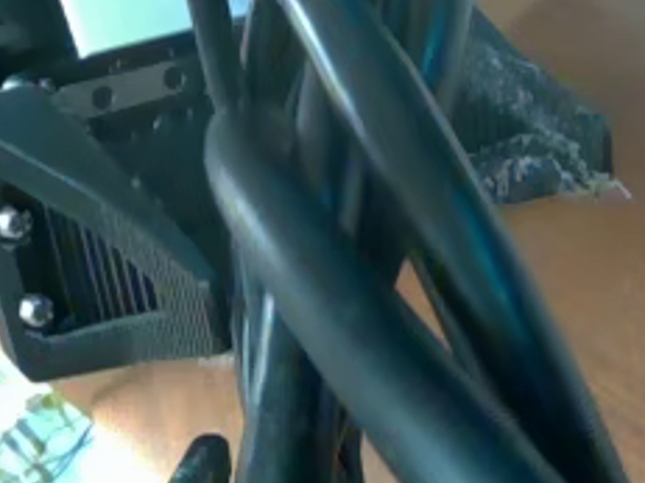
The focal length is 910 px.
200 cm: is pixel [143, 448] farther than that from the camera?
no
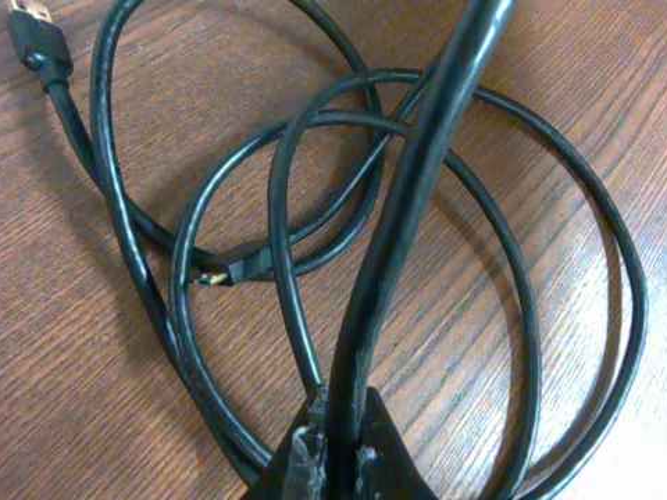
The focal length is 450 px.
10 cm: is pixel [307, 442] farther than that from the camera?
no
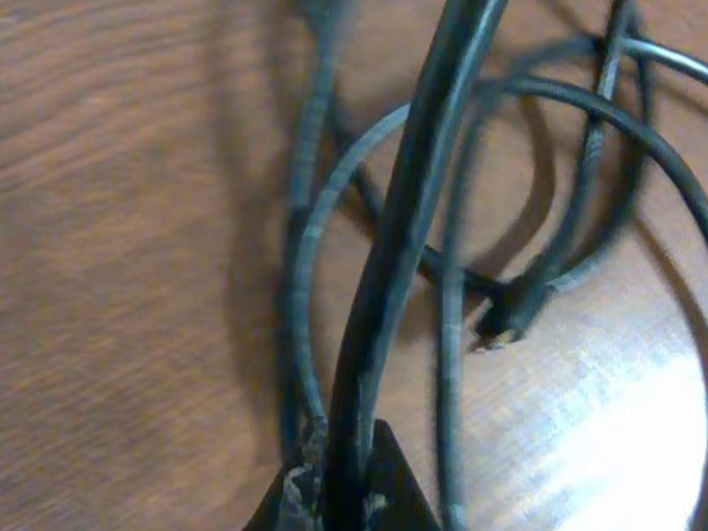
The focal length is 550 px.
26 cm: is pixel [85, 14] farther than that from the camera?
no
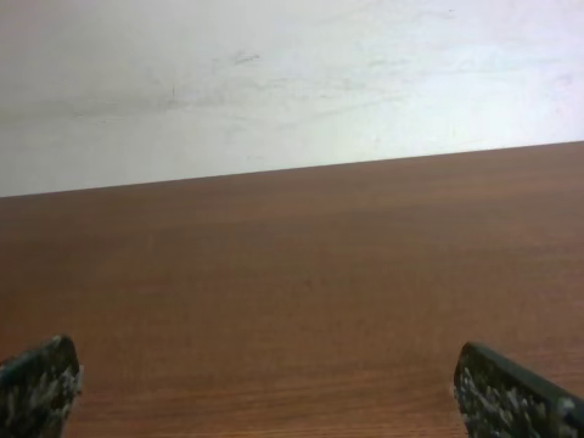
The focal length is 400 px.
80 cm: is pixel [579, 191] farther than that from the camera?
no
